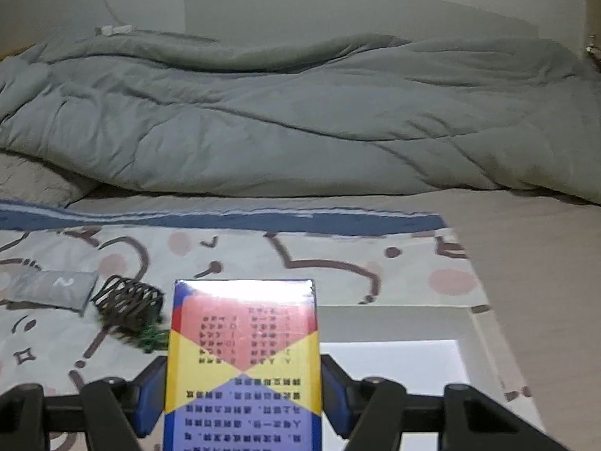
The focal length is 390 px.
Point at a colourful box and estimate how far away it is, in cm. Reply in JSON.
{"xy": [242, 375], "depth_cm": 12.5}
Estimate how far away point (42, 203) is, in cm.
66.5
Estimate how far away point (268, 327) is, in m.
0.13
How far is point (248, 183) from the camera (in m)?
0.68
